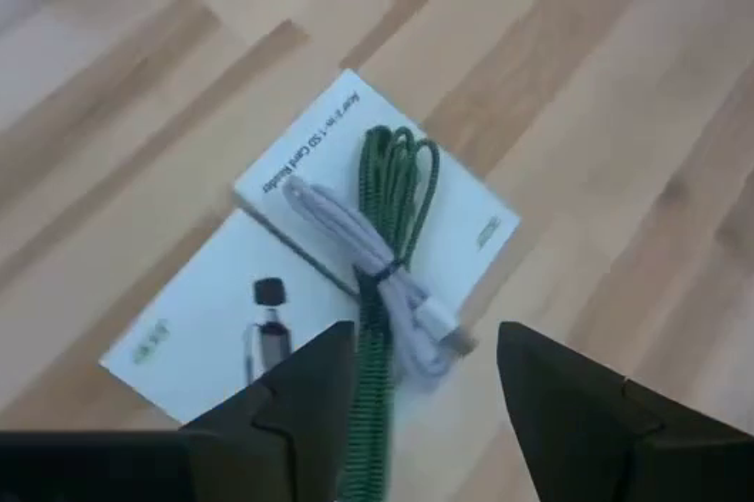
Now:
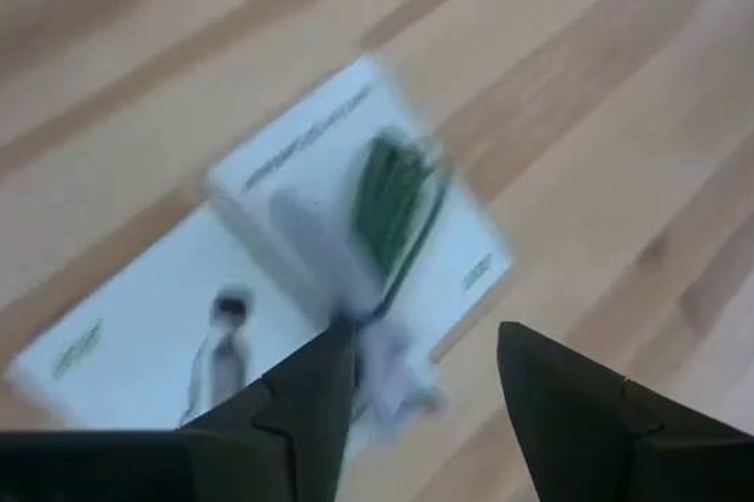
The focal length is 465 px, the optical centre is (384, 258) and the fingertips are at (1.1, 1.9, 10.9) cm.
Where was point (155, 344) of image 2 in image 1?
[210, 331]
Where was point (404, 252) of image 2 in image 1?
[411, 221]
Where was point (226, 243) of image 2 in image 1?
[256, 237]
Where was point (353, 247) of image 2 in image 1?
[362, 224]
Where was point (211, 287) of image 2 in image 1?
[249, 275]
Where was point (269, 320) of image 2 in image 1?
[306, 295]
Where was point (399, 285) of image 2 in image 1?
[413, 247]
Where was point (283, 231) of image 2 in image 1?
[301, 220]
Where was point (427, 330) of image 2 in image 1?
[450, 286]
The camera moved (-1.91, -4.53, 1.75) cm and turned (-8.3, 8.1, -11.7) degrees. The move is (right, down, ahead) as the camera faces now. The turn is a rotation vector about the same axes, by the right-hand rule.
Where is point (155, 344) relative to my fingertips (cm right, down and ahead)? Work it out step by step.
Same point in image 1: (210, 331)
Lens distortion: small
Corrected for the turn = (210, 331) rotated by (8.3, -8.1, 11.7) degrees = (127, 220)
Disparity in y = 220 − 344 = -124 px
Pixels from centre = 220 − 258 = -38 px
Depth = (focal length × move down − pixels from centre × move ahead) ÷ disparity = (465 × (-4.53) − (-38) × 1.75) ÷ (-124) = (-2106.45 − (-66.5)) ÷ (-124) = -2039.95 ÷ (-124) = 16.5 cm
Right of the camera = (x − centre x) × depth ÷ focal length = (155 − 384) × 16.5 ÷ 465 = -8.1 cm
Down from the camera = (y − centre y) × depth ÷ focal length = (344 − 258) × 16.5 ÷ 465 = 3.1 cm
Offset = (right, down, depth) − fingertips = (-8.1, 3.1, 16.5) − (1.1, 1.9, 10.9) = (-9.2, 1.2, 5.6) cm
Would closing now pinch that exact spot? no
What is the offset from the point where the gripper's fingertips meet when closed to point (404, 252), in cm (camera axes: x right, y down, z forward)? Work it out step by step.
Same point in image 1: (411, 221)
Lens distortion: small
Corrected for the turn = (411, 221) rotated by (8.3, -8.1, 11.7) degrees = (359, 152)
Disparity in y = 152 − 252 = -100 px
Pixels from centre = 152 − 258 = -106 px
Depth = (focal length × move down − pixels from centre × move ahead) ÷ disparity = (465 × (-4.53) − (-106) × 1.75) ÷ (-100) = (-2106.45 − (-185.5)) ÷ (-100) = -1920.95 ÷ (-100) = 19.2 cm
Right of the camera = (x − centre x) × depth ÷ focal length = (404 − 384) × 19.2 ÷ 465 = 0.8 cm
Down from the camera = (y − centre y) × depth ÷ focal length = (252 − 258) × 19.2 ÷ 465 = -0.2 cm
Offset = (right, down, depth) − fingertips = (0.8, -0.2, 19.2) − (1.1, 1.9, 10.9) = (-0.3, -2.1, 8.3) cm
Would closing now pinch that exact spot? no
